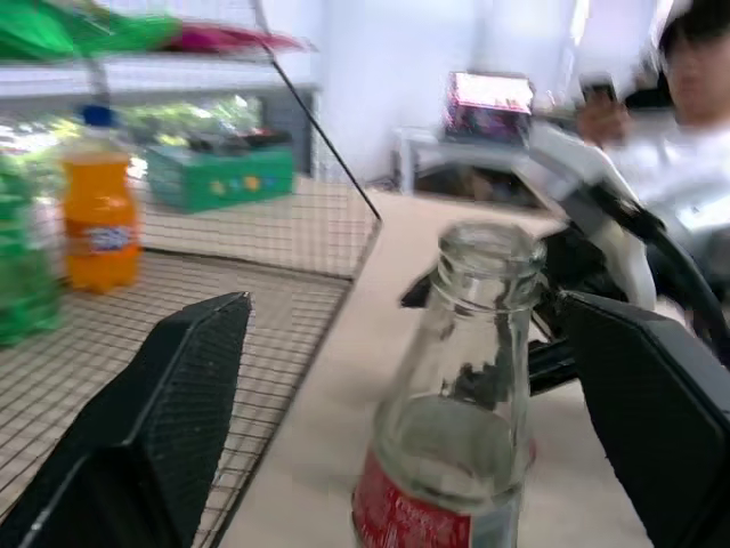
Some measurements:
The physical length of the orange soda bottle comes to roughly 15.8 cm.
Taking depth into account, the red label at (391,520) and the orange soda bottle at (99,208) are 34.6 cm apart.
